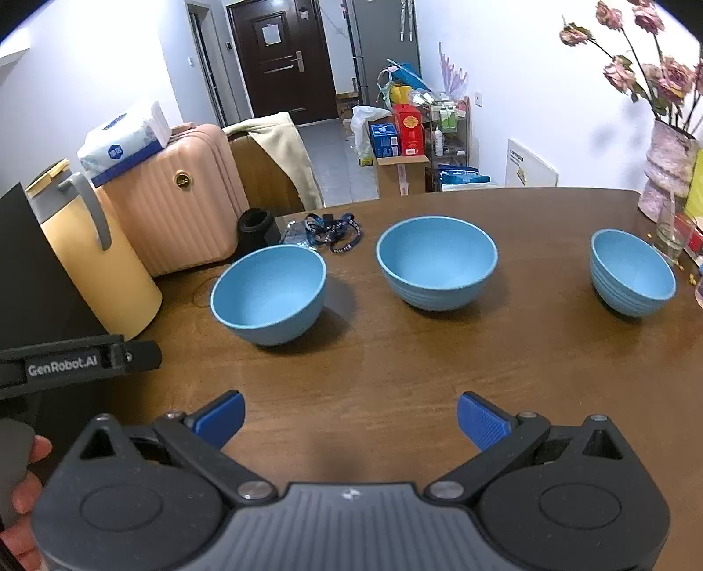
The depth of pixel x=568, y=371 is 32.4 cm.
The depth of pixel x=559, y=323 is 37.1 cm.
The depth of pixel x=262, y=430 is 33.8 cm.
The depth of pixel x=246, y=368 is 40.1 cm.
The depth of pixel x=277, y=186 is 72.7 cm.
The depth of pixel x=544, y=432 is 7.5 cm.
